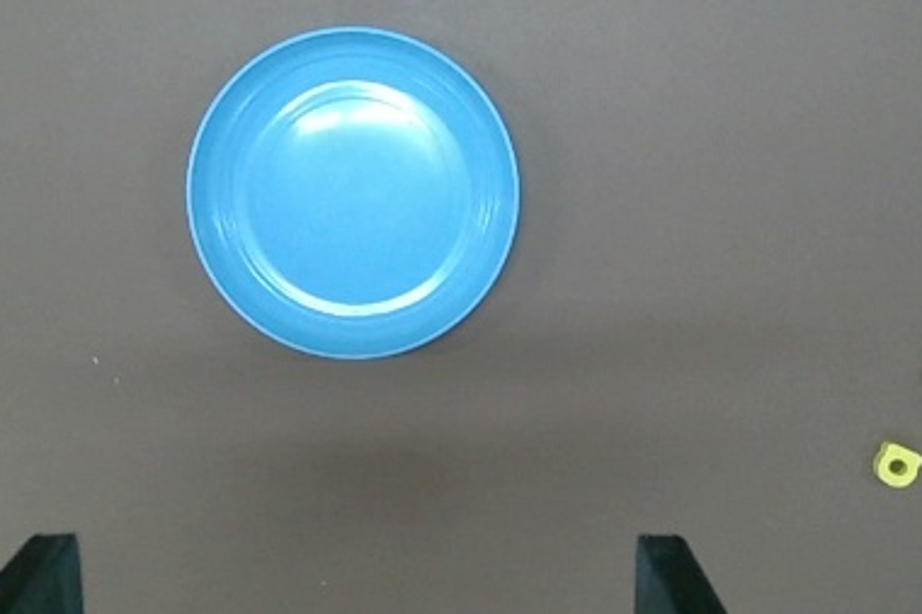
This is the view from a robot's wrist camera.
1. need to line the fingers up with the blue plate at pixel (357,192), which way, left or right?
Left
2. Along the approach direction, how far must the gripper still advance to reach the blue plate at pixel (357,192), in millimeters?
417 mm
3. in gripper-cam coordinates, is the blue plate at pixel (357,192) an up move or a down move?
Up
